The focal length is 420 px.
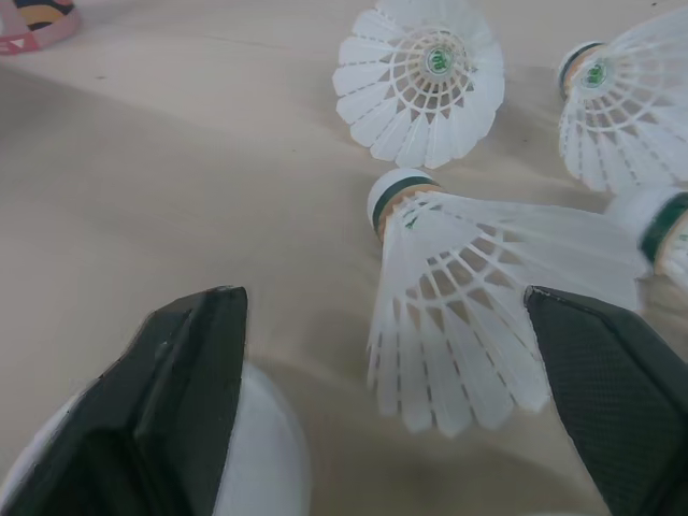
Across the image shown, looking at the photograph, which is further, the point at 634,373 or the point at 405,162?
the point at 405,162

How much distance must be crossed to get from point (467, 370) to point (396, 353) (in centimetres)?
2.0

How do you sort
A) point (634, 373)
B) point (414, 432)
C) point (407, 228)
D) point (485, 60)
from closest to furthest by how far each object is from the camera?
point (634, 373) < point (414, 432) < point (407, 228) < point (485, 60)

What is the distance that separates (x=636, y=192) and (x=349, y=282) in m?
0.095

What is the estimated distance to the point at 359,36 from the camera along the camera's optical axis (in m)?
0.178

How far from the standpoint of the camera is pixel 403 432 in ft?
0.347

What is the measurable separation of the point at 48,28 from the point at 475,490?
33.1cm

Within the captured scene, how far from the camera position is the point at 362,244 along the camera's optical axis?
15.1 centimetres

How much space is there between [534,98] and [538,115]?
1.4cm

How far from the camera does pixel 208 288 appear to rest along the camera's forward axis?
139 mm

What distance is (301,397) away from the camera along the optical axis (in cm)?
11.3

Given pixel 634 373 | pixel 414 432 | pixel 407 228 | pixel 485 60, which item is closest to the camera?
pixel 634 373

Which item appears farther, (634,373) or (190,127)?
(190,127)

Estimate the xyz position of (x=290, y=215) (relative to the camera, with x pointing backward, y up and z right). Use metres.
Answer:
(-0.161, 0.017, -0.020)

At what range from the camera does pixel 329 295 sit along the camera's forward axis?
5.37 inches

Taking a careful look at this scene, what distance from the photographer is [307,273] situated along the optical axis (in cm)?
14.3

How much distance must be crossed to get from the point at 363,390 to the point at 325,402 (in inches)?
0.42

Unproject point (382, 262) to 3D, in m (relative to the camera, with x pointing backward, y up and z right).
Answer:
(-0.143, -0.001, 0.013)

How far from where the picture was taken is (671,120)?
152 mm

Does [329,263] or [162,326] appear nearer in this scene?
[162,326]

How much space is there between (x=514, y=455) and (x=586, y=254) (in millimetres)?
65

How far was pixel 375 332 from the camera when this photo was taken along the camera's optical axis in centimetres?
12.6

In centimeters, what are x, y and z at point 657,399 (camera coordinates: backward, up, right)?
(-6.0, -2.0, 4.5)
